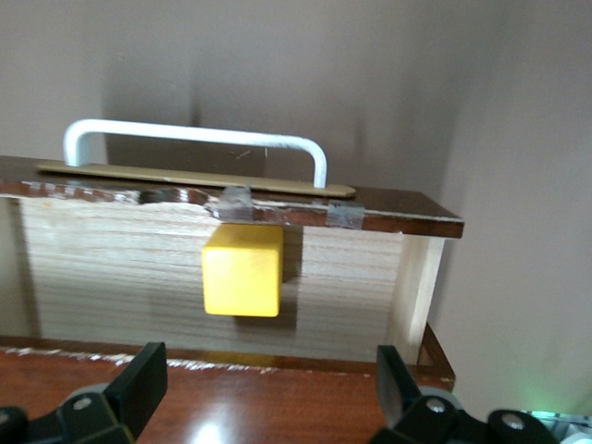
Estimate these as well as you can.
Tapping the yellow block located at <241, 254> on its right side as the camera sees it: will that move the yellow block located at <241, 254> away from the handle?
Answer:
no
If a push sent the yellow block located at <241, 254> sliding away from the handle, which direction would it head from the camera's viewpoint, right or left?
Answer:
right
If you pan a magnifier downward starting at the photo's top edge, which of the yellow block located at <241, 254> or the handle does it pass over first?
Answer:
the handle
